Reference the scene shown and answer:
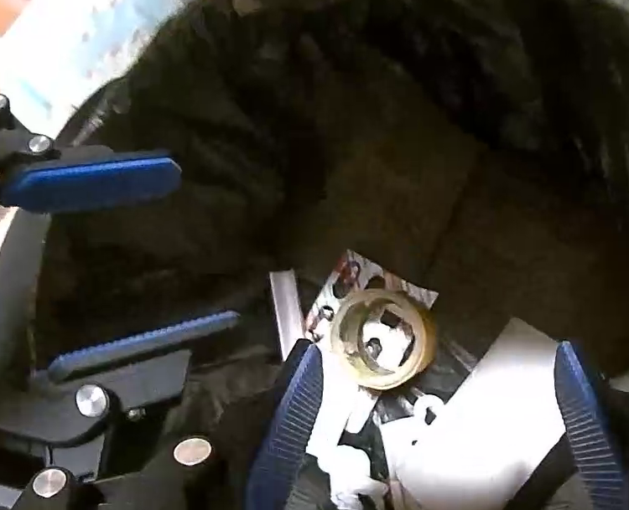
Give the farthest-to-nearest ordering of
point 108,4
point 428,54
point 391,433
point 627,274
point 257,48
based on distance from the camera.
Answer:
point 108,4
point 391,433
point 627,274
point 257,48
point 428,54

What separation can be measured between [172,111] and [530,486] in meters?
0.21

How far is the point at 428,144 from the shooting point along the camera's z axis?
0.26 metres

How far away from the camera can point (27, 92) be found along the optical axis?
0.69m

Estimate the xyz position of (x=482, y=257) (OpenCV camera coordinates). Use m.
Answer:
(0.086, 0.002, 0.253)

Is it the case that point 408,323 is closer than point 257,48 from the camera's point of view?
No

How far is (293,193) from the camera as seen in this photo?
26.8cm

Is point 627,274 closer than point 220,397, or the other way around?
point 627,274

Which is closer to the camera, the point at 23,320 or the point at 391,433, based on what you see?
the point at 23,320

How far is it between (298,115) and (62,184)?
106 millimetres

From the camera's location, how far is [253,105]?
0.20 m

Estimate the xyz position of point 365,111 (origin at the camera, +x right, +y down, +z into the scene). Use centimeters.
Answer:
(2.0, -6.1, 21.5)

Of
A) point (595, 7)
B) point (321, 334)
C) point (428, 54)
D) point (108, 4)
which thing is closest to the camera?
point (595, 7)

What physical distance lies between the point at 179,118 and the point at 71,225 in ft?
0.19

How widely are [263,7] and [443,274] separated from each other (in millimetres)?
171

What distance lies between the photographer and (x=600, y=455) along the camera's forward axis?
76mm

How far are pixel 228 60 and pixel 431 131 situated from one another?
4.73 inches

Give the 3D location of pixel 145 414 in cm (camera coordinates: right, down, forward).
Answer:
(-4.2, 3.8, 11.6)

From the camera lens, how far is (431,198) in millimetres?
272

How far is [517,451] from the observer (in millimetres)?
207

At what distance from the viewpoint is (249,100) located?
0.19 m

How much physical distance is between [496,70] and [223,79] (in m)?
0.10

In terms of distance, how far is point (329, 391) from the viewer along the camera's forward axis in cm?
28.0
